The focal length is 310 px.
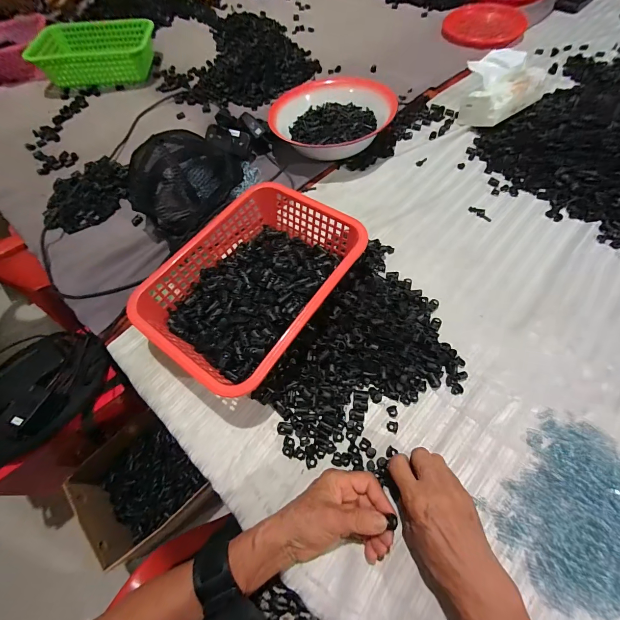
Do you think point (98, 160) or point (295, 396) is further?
point (98, 160)

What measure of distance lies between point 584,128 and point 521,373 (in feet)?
1.576

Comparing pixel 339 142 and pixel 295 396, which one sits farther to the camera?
pixel 339 142

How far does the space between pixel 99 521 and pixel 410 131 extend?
1098 millimetres

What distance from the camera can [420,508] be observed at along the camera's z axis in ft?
0.974

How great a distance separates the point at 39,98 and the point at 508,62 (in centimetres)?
109.0

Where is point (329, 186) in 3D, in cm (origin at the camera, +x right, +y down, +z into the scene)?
(3.8, -23.9, 60.8)

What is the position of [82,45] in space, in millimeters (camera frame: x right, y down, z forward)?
(-632, -733, 874)

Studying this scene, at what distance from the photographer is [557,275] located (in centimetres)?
49.0

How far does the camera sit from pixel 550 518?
341 mm

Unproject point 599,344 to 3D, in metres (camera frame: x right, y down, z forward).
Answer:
(0.402, 0.047, 0.438)

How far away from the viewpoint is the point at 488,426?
0.391m

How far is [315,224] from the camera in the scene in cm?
49.8

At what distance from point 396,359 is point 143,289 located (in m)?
0.352

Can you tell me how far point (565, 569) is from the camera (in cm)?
32.0

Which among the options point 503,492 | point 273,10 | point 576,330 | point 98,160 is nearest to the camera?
point 503,492

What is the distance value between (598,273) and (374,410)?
1.367ft

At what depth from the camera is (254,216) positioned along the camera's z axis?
52.7 cm

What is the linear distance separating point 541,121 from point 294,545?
0.799 m

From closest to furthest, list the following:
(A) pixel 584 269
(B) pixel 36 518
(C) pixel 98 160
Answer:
(A) pixel 584 269, (C) pixel 98 160, (B) pixel 36 518

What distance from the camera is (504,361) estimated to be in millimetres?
429

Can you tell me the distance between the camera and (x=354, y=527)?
300mm
